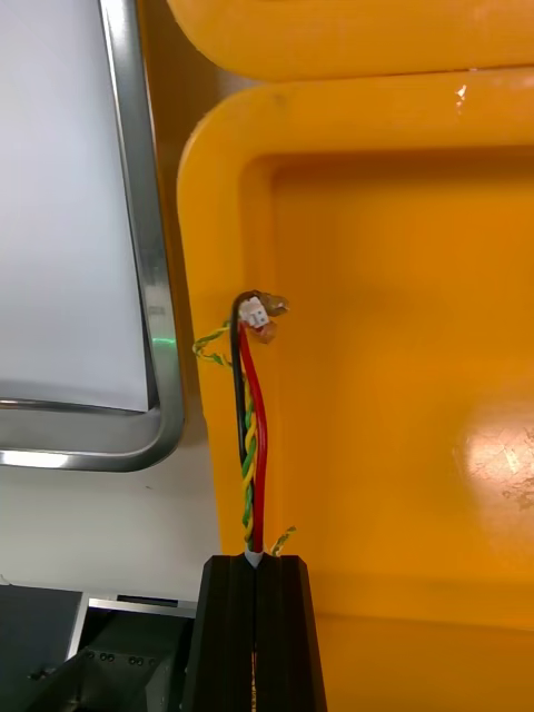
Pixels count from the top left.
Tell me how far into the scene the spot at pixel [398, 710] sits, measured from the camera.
235 millimetres
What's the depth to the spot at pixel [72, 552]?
288 millimetres
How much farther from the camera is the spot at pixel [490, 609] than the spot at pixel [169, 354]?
81 millimetres
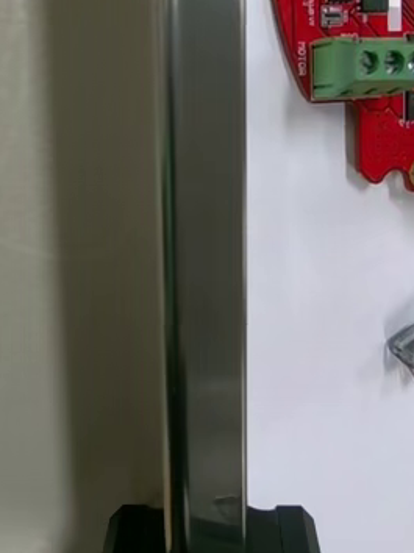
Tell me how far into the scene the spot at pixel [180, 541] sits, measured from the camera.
88 millimetres
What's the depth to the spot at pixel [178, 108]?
73 millimetres
